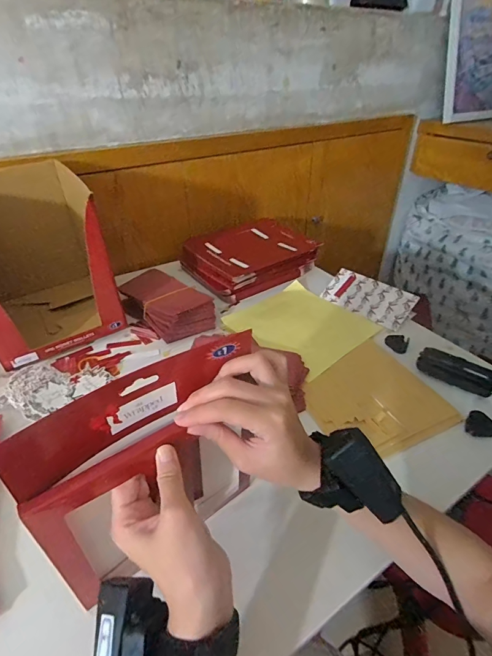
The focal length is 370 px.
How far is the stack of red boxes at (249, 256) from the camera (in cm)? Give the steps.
Edges: (192, 277), (317, 243)
True span ~ 29.8 cm
Apparent span = sqrt((317 - 192)**2 + (277 - 243)**2) = 130 px
Distance from the camera = focal length * true span / apparent span = 370 * 29.8 / 130 = 84.8 cm
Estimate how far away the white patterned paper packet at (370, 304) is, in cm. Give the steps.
Edges: (328, 284), (412, 316)
True span ~ 18.3 cm
Apparent span = sqrt((412 - 328)**2 + (316 - 284)**2) = 90 px
Distance from the camera = focal length * true span / apparent span = 370 * 18.3 / 90 = 75.2 cm
